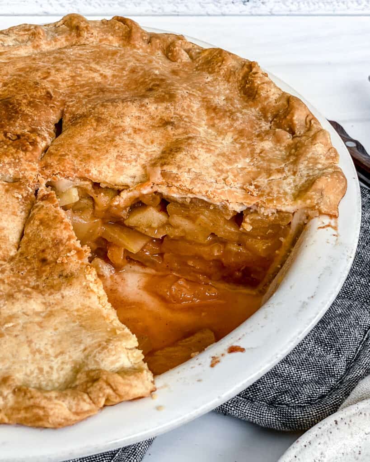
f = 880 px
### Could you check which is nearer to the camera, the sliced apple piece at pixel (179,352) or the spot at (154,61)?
the sliced apple piece at pixel (179,352)

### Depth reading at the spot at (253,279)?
41.0 cm

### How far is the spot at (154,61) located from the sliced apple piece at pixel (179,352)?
15.1 cm

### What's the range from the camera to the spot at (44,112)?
39.9 cm

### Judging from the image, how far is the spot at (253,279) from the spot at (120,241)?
6.4 cm

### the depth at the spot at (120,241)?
40.5 cm

